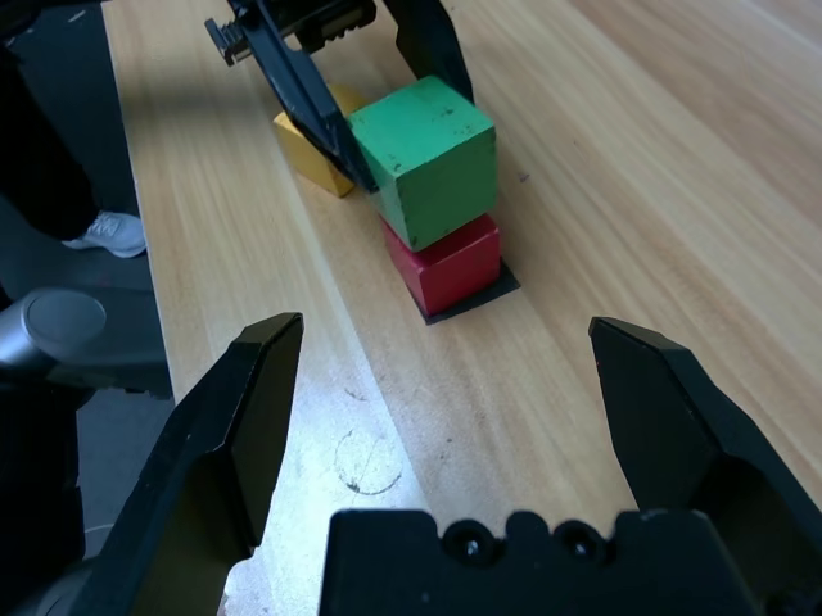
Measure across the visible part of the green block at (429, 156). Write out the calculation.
Actual size ≈ 5.8 cm
Edges: (397, 91), (463, 224)
Apparent size = √((463 - 397)² + (224 - 91)²) = 148 px
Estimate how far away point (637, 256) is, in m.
0.245
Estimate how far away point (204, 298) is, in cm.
27.4
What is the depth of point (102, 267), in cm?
142.4
